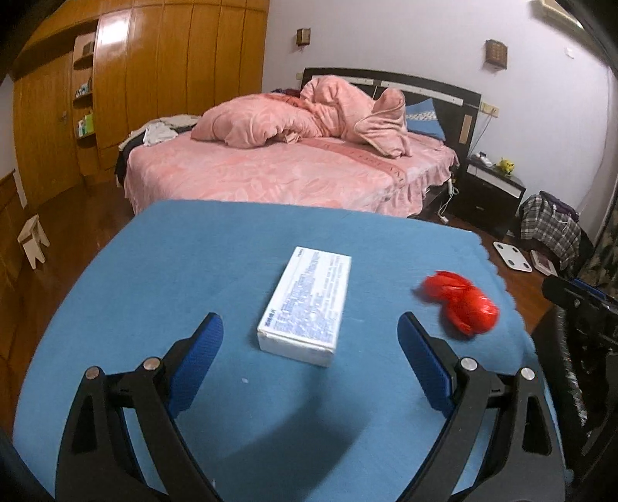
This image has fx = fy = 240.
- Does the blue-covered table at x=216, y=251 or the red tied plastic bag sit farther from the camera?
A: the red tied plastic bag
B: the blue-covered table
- B
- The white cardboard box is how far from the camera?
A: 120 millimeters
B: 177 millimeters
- B
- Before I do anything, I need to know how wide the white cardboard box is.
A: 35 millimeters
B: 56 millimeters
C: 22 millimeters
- B
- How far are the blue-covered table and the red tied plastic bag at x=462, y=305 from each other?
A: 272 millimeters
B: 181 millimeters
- A
